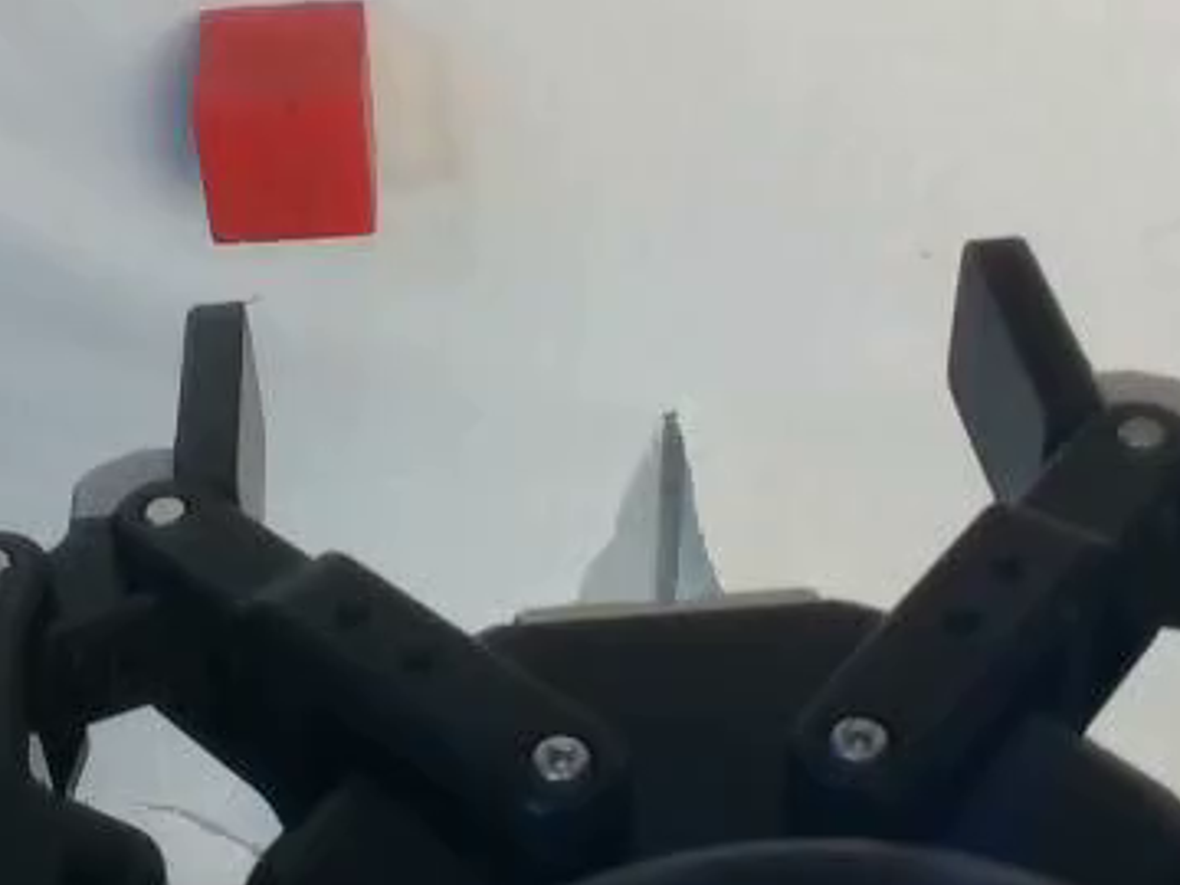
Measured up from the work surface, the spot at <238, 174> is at 5 cm.
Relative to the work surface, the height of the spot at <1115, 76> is 0 cm.
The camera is 53 cm above the work surface.
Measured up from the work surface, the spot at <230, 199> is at 5 cm.
